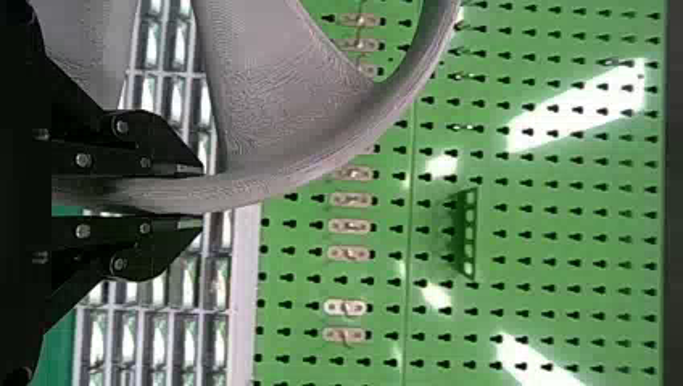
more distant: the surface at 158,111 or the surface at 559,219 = the surface at 559,219
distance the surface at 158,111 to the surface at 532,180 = 66 centimeters
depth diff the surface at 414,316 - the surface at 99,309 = 17 centimeters
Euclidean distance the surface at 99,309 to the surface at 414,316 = 51 centimeters
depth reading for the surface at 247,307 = 57 centimeters
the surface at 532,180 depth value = 67 centimeters
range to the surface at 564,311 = 65 centimeters
